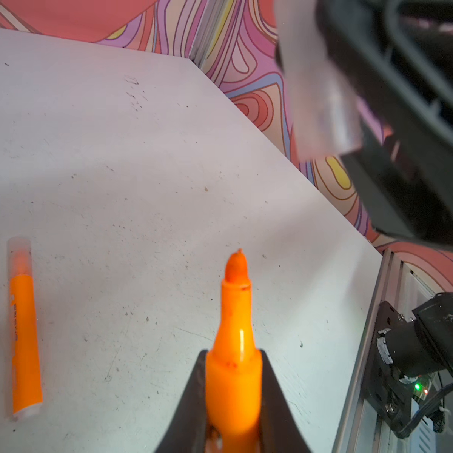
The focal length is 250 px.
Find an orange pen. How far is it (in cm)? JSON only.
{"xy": [233, 373], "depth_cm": 6.5}
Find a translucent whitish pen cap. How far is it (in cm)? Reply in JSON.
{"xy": [19, 244], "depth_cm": 22.4}
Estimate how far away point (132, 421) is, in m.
0.197
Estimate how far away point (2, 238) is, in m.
0.228
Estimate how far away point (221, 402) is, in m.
0.063
